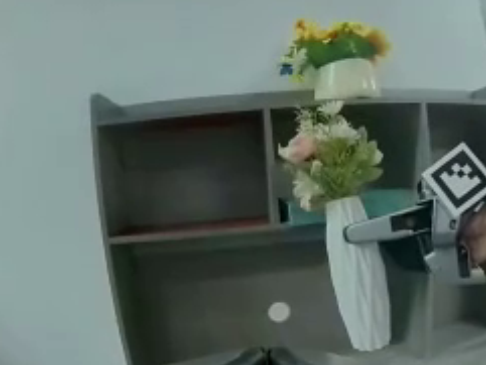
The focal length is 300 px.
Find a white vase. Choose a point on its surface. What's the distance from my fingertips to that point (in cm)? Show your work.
Where the fingertips would meet: at (291, 339), depth: about 11.0 cm
White vase: at (359, 281), depth: about 37.4 cm
Ahead = object depth - fingertip depth = 37.4 - 11.0 = 26.4 cm
Right of the fingertips: about 10.7 cm
Down from the fingertips: about 5.1 cm
Straight-line distance = sqrt(ahead^2 + right^2 + down^2) = sqrt(26.4^2 + 10.7^2 + 5.1^2) = 28.9 cm
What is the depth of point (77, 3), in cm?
60.6
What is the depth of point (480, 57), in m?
0.71
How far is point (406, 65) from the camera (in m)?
0.69
